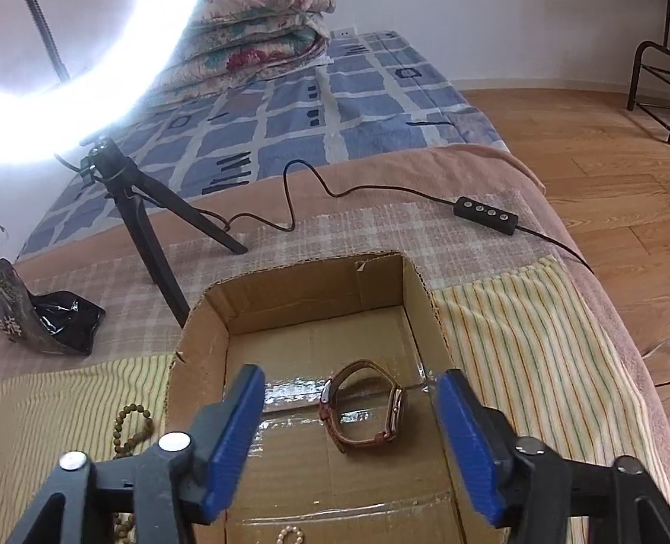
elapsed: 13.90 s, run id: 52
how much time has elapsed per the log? 13.90 s
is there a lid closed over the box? No, the box is open at the top.
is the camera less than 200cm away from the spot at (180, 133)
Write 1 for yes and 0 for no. 1
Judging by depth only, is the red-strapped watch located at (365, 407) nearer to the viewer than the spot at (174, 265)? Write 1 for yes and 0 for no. 1
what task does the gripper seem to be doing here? picking up or placing a watch
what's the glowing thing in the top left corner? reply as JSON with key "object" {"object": "ring light"}
